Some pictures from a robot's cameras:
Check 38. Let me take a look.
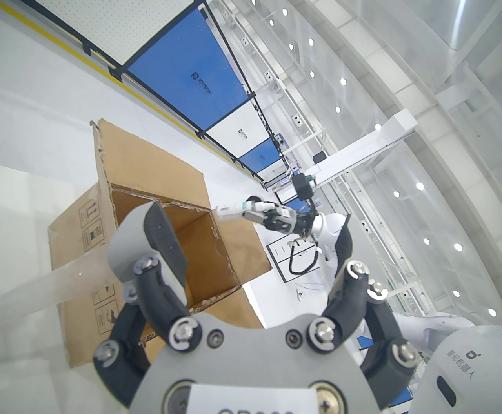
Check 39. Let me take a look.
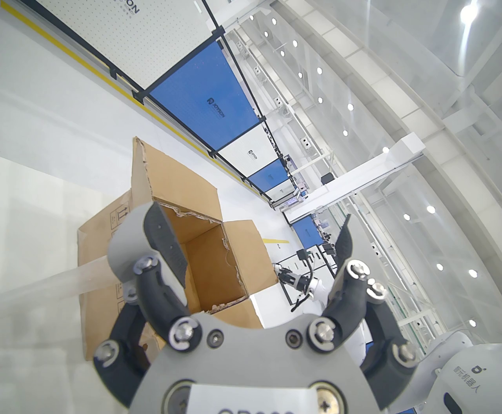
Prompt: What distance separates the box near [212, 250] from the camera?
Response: 0.56 meters

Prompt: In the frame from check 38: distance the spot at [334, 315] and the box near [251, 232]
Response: 0.54 meters

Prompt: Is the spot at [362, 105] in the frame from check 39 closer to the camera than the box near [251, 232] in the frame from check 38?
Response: Nope

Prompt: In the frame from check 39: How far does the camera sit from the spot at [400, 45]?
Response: 4.19 meters

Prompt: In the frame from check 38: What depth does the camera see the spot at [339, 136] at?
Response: 6.70 meters

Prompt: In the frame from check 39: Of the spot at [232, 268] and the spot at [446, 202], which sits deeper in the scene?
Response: The spot at [446, 202]

